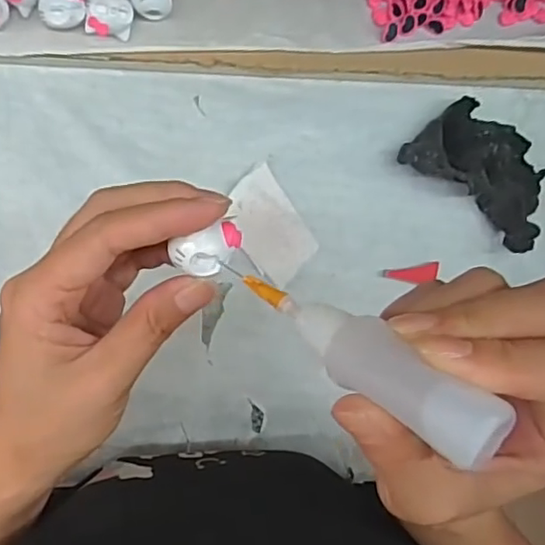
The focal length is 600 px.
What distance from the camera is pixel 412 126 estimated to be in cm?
40.8

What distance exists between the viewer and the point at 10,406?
0.20 meters

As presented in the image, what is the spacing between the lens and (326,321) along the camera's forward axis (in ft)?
0.60

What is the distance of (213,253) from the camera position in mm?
208

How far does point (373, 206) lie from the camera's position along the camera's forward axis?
399mm

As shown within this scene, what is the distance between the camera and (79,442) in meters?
0.21

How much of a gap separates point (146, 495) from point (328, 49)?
10.90 inches

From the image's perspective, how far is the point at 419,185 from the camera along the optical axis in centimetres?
40.5

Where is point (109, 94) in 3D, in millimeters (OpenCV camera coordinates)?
(-99, -106, 364)

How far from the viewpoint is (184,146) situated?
0.37m

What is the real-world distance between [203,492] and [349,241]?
19.1cm

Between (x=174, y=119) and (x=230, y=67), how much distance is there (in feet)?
0.15

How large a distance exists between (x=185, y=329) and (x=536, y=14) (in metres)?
0.29

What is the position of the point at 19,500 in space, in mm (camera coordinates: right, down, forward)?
(-98, 88, 217)

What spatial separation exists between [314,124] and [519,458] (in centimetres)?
26.3

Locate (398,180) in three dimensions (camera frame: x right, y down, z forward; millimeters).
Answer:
(78, -57, 402)

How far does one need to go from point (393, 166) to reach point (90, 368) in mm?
263

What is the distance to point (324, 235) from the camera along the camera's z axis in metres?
0.39
